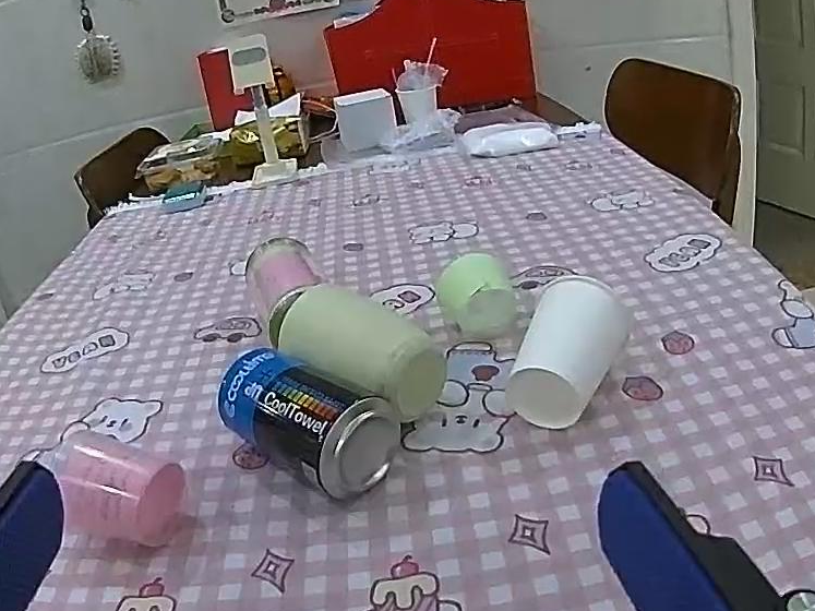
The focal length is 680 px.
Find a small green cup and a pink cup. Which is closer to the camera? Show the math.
Small green cup: pixel (476, 292), depth ~ 50.8 cm
Pink cup: pixel (123, 495), depth ~ 36.1 cm
Depths: 36.1 < 50.8
Closer to the camera: pink cup
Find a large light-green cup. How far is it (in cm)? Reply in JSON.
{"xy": [362, 350], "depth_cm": 43.3}
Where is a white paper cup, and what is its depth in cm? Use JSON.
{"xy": [566, 350], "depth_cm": 39.9}
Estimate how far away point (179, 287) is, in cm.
75.2
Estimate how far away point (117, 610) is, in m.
0.337
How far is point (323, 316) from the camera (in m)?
0.464
